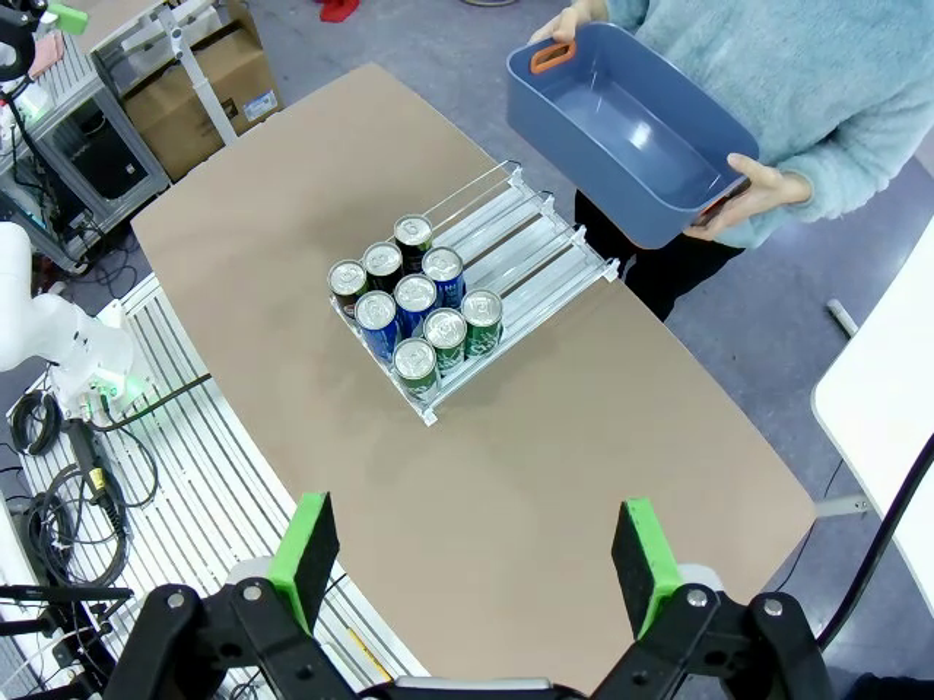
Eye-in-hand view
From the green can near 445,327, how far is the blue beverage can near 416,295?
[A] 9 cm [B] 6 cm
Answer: [B] 6 cm
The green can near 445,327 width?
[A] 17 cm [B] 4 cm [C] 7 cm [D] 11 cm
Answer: [B] 4 cm
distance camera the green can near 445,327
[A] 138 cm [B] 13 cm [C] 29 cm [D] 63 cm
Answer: [D] 63 cm
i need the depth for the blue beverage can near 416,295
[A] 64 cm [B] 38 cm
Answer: [A] 64 cm
